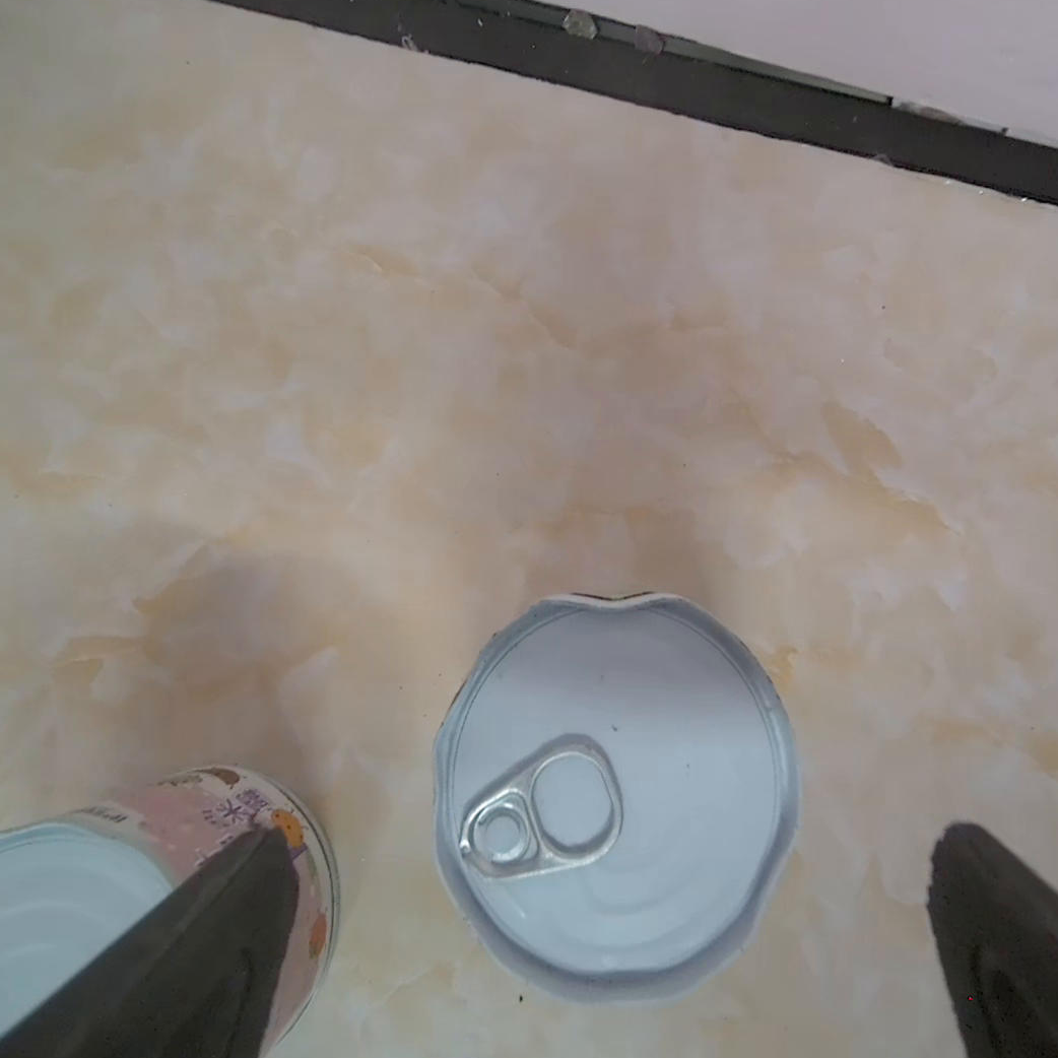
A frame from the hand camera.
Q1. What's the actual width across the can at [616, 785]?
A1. 2.9 inches

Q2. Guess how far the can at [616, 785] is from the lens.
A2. 5.4 inches

